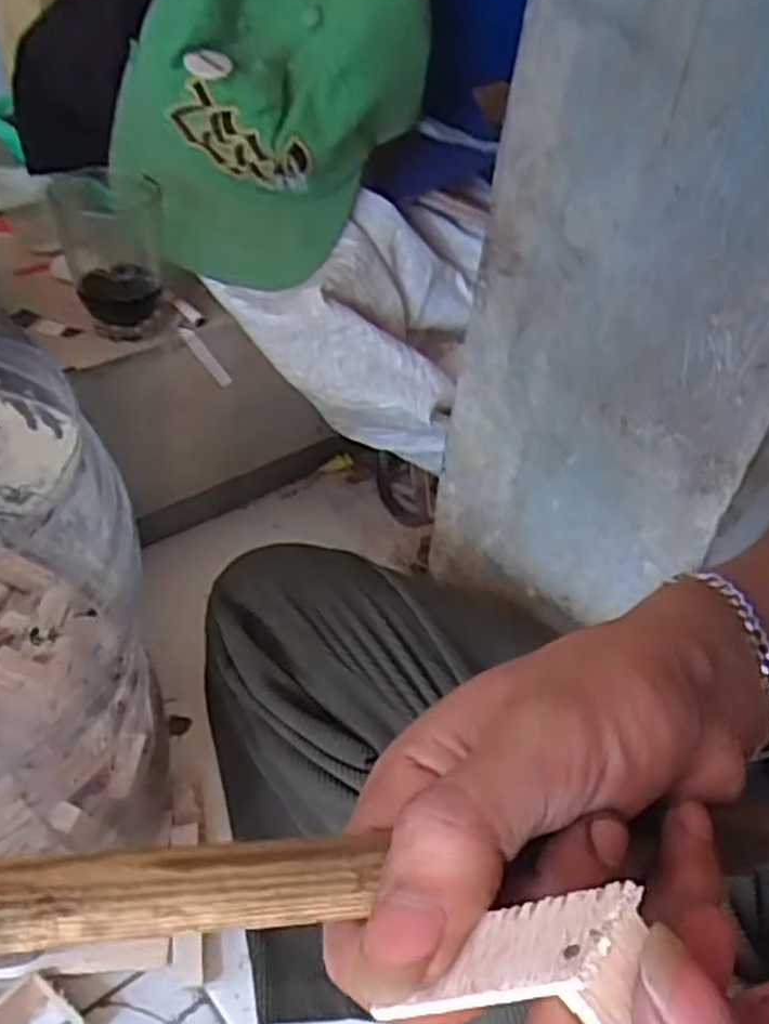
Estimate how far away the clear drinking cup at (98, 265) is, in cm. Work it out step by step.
Endpoints: (102, 171), (118, 340)
Actual size ≈ 12.1 cm
Size in pixels = sqrt((118 - 102)^2 + (340 - 171)^2) = 170 px
Focal length ≈ 850 px
Distance from the camera = focal length * actual size / size in pixels = 850 * 12.1 / 170 = 60.5 cm
